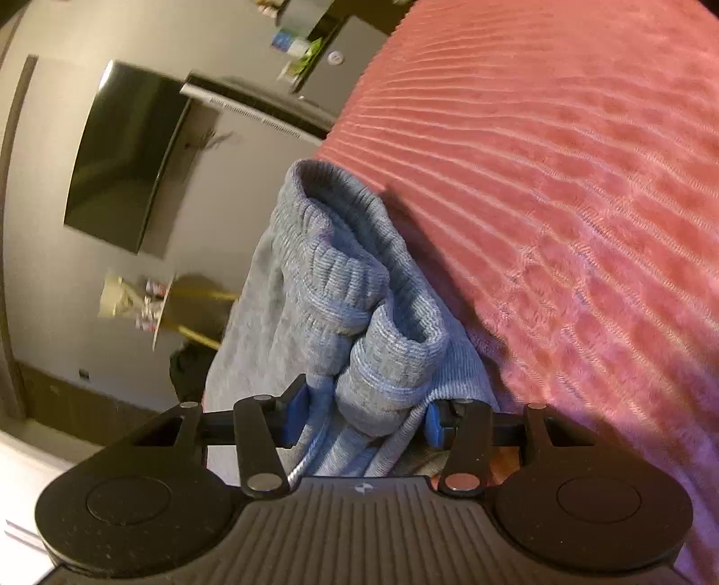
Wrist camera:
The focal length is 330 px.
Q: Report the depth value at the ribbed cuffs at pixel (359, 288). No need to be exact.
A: In camera coordinates, the ribbed cuffs at pixel (359, 288) has a depth of 11 cm.
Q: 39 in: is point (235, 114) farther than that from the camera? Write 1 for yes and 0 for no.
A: 1
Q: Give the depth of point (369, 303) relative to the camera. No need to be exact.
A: The camera is separated from point (369, 303) by 11 cm.
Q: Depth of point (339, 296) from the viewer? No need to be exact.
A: Point (339, 296) lies at roughly 11 cm from the camera.
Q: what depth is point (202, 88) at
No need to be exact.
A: Point (202, 88) sits 108 cm from the camera.
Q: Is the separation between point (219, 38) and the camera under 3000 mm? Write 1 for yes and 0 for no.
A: 1
